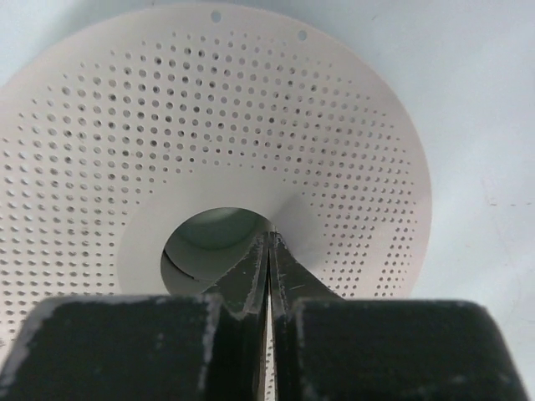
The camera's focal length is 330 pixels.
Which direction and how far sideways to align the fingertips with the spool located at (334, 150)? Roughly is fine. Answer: 28 millimeters right or so.
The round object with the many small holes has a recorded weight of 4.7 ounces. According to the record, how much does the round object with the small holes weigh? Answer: It weighs 4.7 ounces.
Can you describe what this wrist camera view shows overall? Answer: A pale grey disc covered in small holes, with a large round opening in its middle, rests on a light, whitish surface. Dark gripper fingers reach up from the bottom of the view and overlap part of the disc. The disc runs off the left side of the picture.
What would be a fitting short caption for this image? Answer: Gripper over a perforated grey disc
